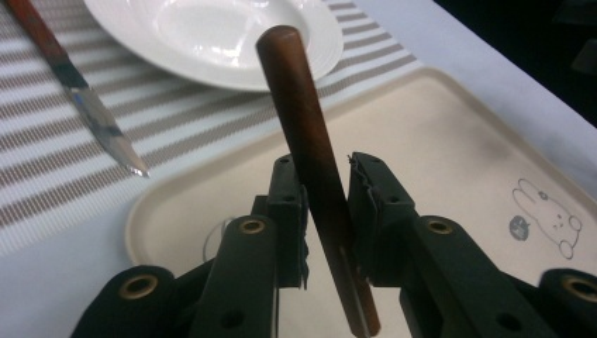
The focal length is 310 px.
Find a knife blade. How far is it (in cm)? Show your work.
Position in the image: (97, 119)
Edge pixels: (68, 95), (86, 82)
Span in the image = sqrt((86 - 68)^2 + (95 - 82)^2) = 22 px
True span ≈ 1.4 cm
Distance = focal length * true span / span in the image = 310 * 1.4 / 22 = 19.7 cm
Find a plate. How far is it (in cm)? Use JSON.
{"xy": [193, 37], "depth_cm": 26.2}
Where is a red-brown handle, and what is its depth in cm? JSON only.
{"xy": [321, 185], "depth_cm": 8.5}
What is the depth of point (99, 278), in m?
0.149
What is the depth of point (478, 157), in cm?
31.1
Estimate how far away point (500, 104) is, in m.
0.400
